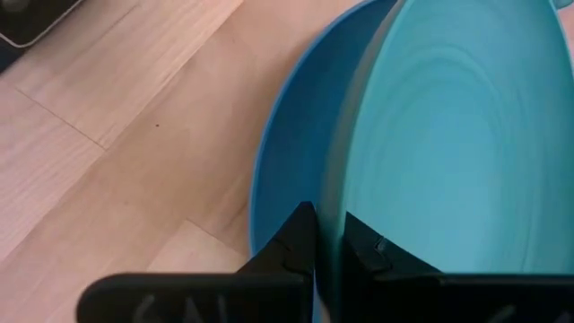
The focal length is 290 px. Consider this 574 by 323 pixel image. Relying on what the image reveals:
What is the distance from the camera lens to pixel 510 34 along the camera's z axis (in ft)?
0.486

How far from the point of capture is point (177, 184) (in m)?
0.145

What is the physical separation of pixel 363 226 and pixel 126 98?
4.59 inches

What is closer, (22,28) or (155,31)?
(22,28)

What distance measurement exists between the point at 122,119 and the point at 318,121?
96 millimetres

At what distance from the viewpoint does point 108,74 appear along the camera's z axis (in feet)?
0.416

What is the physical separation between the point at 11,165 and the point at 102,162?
0.103 feet

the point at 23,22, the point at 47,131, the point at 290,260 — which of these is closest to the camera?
the point at 290,260

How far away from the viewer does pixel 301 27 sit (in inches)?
6.58

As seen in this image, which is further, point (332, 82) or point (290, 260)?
point (332, 82)

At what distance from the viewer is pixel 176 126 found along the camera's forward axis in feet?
0.459

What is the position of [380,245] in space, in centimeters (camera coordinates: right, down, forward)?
(2.2, 2.0, 7.0)

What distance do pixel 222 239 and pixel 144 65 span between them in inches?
3.73

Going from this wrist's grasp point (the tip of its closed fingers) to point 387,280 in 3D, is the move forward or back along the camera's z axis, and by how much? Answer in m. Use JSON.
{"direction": "back", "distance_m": 0.057}

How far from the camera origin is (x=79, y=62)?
4.80 inches

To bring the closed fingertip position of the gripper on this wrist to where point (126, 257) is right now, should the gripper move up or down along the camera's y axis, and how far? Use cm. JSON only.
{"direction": "down", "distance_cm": 2.6}

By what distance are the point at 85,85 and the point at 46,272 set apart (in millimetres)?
82

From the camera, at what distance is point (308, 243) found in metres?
0.071

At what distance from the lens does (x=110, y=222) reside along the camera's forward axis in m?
0.133

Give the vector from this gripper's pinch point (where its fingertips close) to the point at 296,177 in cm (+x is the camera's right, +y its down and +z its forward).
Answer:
(-0.6, -1.2, 4.5)

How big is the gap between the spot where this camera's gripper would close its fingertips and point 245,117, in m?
0.072

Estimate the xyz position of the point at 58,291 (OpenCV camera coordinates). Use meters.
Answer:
(-0.101, 0.056, 0.126)

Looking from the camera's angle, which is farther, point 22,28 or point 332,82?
point 332,82

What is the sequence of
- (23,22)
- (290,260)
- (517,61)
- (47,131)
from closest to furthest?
(290,260)
(23,22)
(47,131)
(517,61)

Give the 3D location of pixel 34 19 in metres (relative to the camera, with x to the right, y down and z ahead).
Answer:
(-0.089, -0.051, 0.101)

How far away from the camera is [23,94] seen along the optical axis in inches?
4.55

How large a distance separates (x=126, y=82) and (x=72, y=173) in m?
0.047
